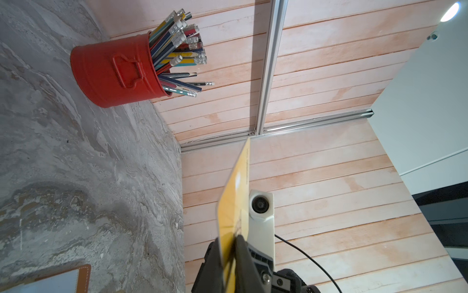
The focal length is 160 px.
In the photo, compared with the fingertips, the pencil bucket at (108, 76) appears higher.
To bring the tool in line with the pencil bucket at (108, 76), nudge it left.
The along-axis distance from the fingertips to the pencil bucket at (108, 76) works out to 205 millimetres.
